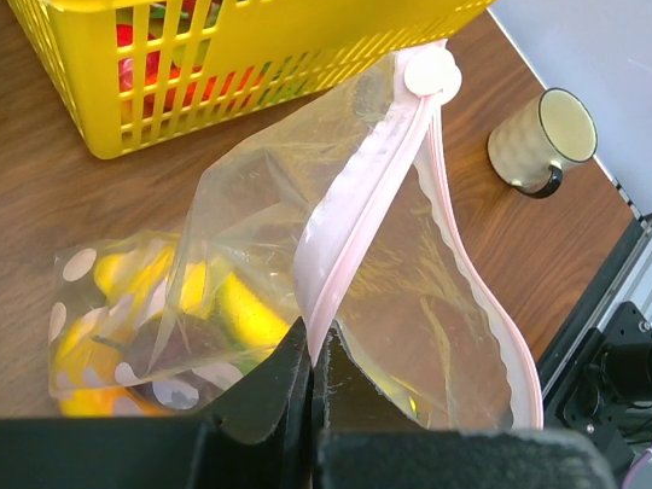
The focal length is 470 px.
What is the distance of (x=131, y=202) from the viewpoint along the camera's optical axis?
379mm

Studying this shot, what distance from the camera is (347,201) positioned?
11.9 cm

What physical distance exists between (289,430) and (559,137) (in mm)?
505

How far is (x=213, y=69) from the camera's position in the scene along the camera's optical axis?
30.5 cm

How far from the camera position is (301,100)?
467mm

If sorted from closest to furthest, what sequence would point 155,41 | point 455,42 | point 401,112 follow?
point 401,112
point 155,41
point 455,42

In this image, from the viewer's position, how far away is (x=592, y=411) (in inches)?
19.34

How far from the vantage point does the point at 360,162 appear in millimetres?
125

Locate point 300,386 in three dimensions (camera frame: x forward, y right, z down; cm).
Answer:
(9.4, -0.5, 2.8)

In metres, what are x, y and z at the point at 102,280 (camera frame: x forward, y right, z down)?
(0.345, -0.162, 0.026)

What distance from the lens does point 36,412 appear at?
1.039 ft

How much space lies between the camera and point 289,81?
0.395 meters

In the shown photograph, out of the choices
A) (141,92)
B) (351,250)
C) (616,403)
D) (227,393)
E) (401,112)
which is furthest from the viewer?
(616,403)

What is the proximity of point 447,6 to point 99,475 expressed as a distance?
442 mm

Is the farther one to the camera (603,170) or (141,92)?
(603,170)

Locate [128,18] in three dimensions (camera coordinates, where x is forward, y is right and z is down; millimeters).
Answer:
(226, -93, -107)

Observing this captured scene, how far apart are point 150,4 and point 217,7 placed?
4.9 cm

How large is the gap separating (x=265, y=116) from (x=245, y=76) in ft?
0.327

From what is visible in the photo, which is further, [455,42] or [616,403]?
[455,42]

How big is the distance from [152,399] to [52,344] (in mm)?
81

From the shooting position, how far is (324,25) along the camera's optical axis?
323 millimetres

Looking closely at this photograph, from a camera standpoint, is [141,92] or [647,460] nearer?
[141,92]

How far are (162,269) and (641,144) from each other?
2.189 feet
